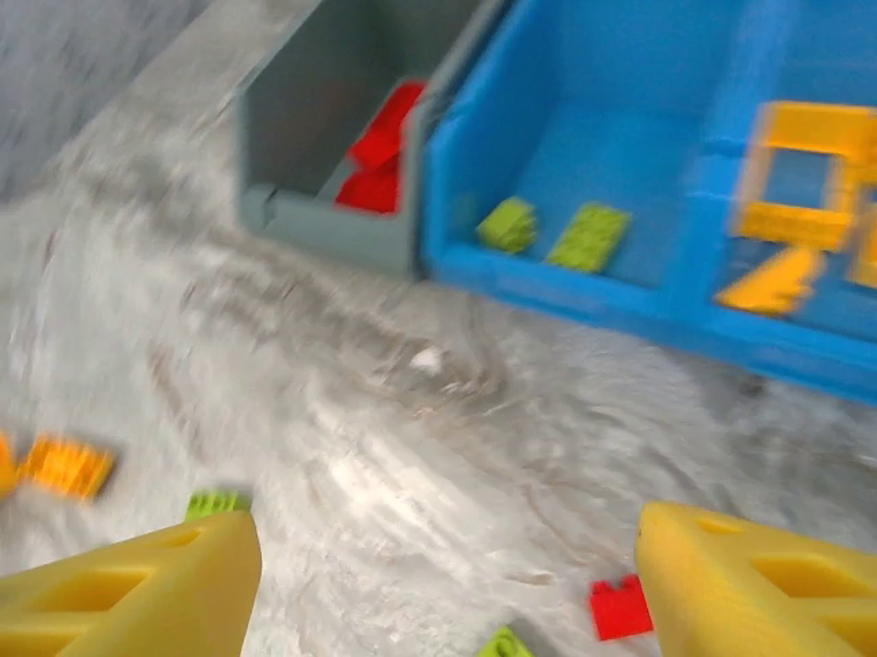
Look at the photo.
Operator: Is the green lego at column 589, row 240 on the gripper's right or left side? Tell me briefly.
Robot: Right, judging by the image.
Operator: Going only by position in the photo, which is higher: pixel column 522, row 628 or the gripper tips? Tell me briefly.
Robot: The gripper tips are higher in the photo.
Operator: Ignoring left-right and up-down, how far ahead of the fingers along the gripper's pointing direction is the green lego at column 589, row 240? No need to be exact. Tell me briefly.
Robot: Roughly 0.28 metres ahead of the tips.
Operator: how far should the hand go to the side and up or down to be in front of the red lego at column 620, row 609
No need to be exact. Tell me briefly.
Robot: The move is 0.09 metres right and 0.16 metres down.
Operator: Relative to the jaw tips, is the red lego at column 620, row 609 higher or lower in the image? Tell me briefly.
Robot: The red lego at column 620, row 609 is lower in the image.
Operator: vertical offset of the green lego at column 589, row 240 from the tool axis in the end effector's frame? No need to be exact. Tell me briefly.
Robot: You'd move 0.03 metres down.
